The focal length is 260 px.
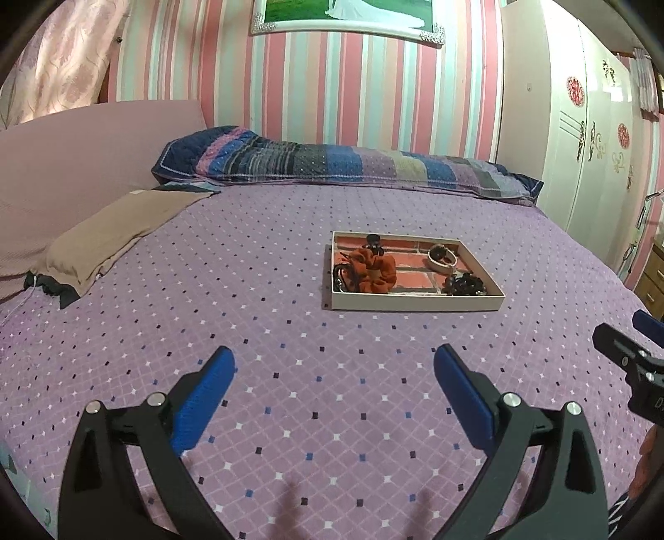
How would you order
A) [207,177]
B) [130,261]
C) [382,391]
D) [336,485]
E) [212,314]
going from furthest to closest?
[207,177] → [130,261] → [212,314] → [382,391] → [336,485]

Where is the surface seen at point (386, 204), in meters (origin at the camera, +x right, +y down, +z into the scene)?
(0.204, -0.258, 0.931)

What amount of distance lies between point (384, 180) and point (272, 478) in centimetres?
118.0

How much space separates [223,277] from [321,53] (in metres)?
1.713

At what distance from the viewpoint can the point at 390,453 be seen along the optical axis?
213 millimetres

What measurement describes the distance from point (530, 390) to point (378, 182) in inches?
41.59

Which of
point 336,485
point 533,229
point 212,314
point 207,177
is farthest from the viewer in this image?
point 207,177

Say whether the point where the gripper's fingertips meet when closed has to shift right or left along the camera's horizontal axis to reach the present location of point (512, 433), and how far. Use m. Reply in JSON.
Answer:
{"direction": "right", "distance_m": 0.051}

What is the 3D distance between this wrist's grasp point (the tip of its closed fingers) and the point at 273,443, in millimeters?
179

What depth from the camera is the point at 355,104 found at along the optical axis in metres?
1.484

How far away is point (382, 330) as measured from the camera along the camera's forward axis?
376 millimetres

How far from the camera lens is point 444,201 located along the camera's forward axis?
1.042 m

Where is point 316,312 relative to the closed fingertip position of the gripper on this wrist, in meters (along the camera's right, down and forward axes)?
(-0.025, 0.029, 0.275)

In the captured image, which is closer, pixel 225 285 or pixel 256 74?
pixel 225 285

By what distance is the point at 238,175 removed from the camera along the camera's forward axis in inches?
44.03

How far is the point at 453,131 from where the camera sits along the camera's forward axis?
1.527m

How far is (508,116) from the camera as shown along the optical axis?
1294 mm

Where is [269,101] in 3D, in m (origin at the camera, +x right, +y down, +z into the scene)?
(-0.443, -1.203, 1.469)

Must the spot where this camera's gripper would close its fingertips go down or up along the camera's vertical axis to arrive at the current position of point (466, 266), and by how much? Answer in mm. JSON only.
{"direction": "up", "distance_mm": 51}

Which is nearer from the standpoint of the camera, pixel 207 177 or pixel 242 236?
pixel 242 236

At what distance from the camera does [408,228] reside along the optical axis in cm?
72.1

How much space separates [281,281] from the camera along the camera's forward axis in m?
0.477

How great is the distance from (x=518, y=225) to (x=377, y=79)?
4.335ft

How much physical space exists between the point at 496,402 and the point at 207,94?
2157mm

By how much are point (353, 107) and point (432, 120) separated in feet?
1.893

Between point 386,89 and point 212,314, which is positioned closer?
point 212,314

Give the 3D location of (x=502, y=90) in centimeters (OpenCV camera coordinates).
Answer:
(132.3, -141.4, 126.8)
